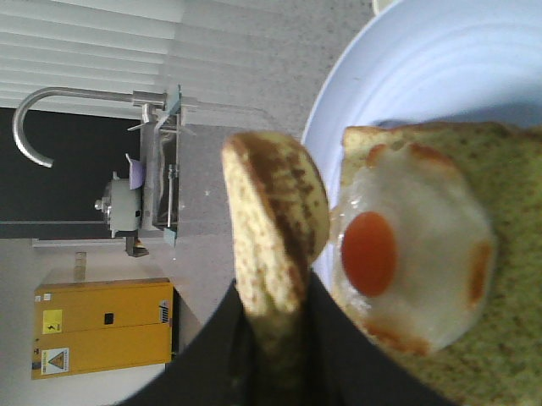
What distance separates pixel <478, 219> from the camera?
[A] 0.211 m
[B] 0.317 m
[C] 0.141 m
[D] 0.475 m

[C]

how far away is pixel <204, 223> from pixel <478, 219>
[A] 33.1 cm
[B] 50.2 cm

[B]

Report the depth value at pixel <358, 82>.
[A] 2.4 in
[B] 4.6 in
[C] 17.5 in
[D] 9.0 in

[D]

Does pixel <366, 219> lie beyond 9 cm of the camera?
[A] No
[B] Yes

[B]

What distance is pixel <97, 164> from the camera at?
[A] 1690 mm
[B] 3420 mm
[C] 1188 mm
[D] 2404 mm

[A]

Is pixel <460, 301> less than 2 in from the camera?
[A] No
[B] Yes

[A]

